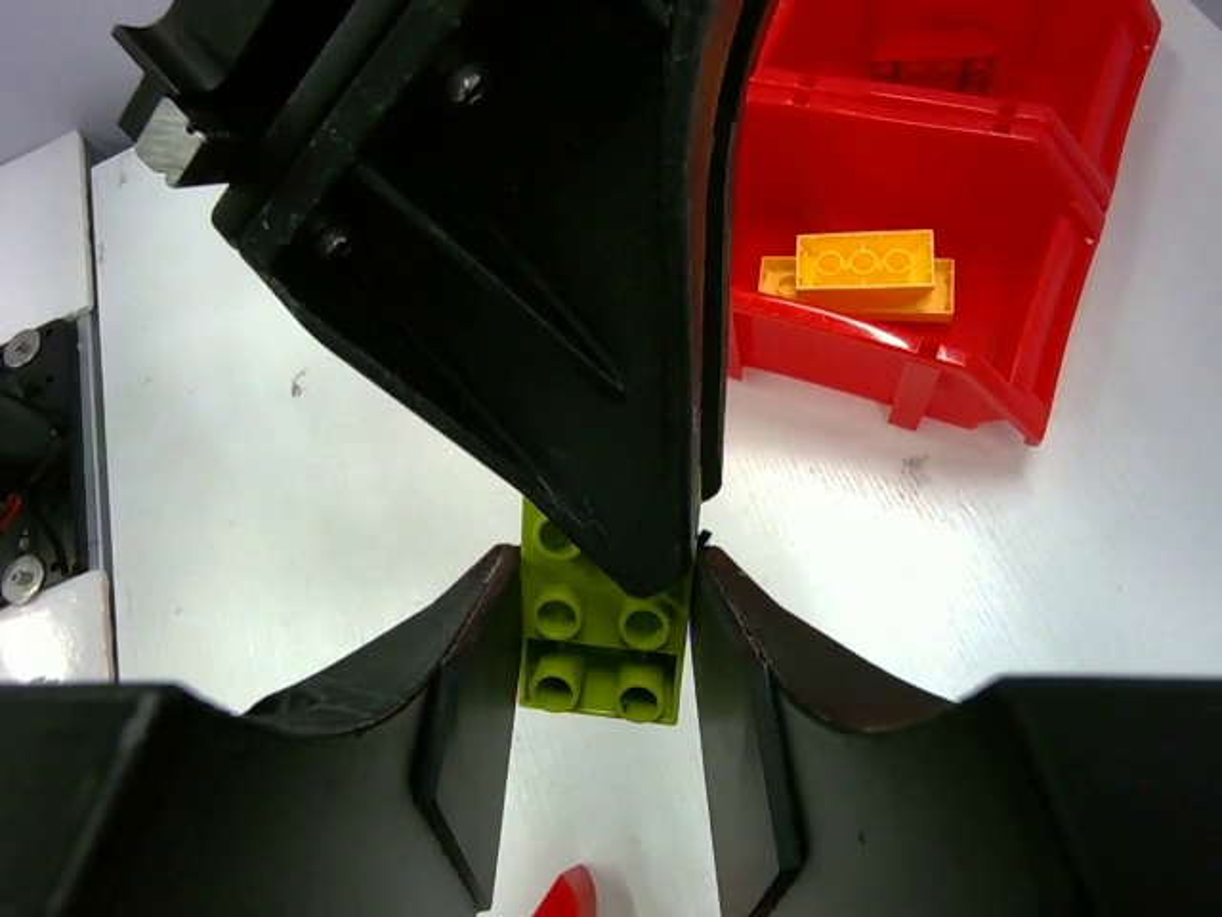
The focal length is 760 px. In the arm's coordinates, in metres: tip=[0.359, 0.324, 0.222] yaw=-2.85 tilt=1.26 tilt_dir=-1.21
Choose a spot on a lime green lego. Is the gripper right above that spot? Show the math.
Lime green lego: at (604, 650)
Spot straight below the gripper: (604, 560)
Gap right in the image ≈ 0.000 m
Gap up in the image ≈ -0.017 m
Image right, in the arm's axes = (cos(yaw), sin(yaw)) = (cos(-2.85), sin(-2.85)) = (-0.958, -0.287)
Image up, in the arm's axes = (-sin(yaw), cos(yaw)) = (0.287, -0.958)
Move = gap right * image right + gap up * image up = 0.000 * (-0.958, -0.287) + (-0.017) * (0.287, -0.958) = (-0.005, 0.016) m
Goal = tip + move = (0.359, 0.324) + (-0.005, 0.016) = (0.354, 0.340) m
Length of the move = sqrt((-0.005)^2 + 0.016^2) = 0.017 m
Lined up (within 0.02 m)? 0.017 < 0.02, so yes
